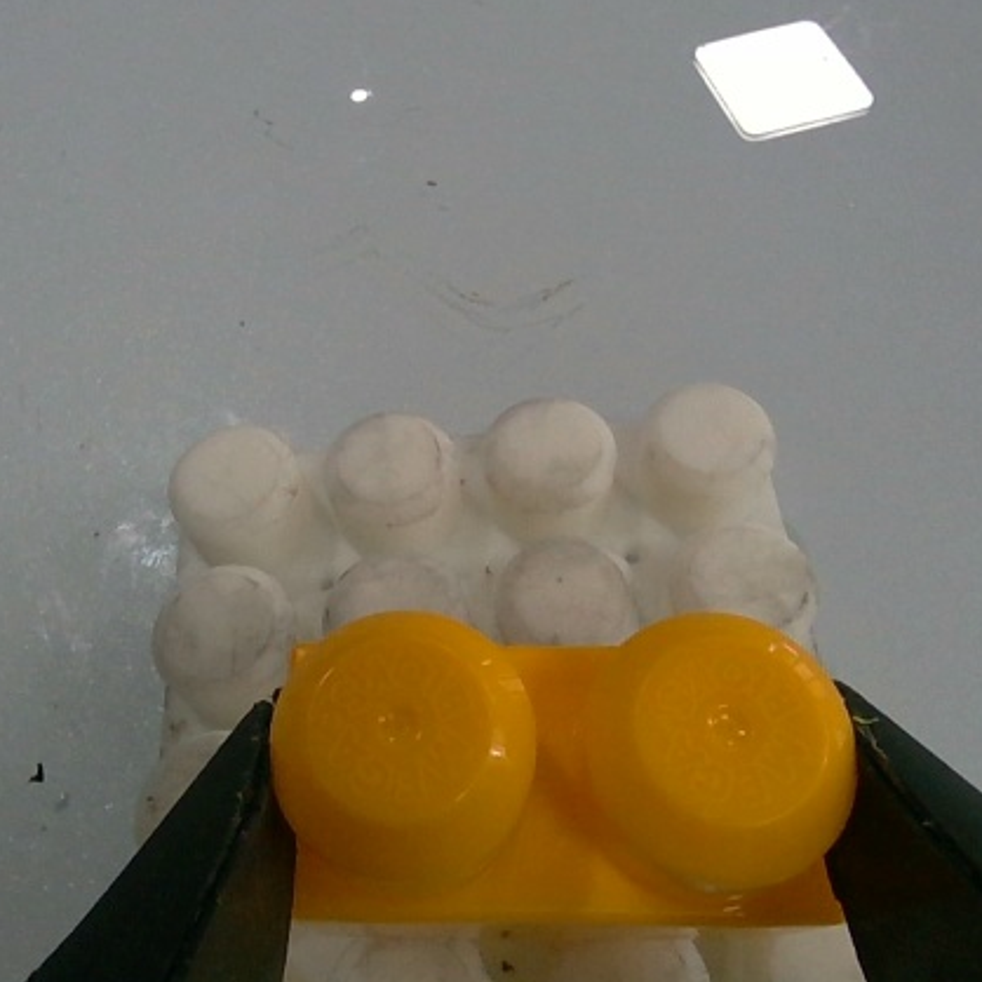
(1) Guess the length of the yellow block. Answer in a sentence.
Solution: The object referred to as the yellow block is roughly 51 millimetres long.
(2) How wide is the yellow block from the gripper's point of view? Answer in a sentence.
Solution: The estimated width of the yellow block is 28 millimetres.
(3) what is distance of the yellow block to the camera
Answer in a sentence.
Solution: In this image, the depth of the yellow block is roughly 87 millimetres.
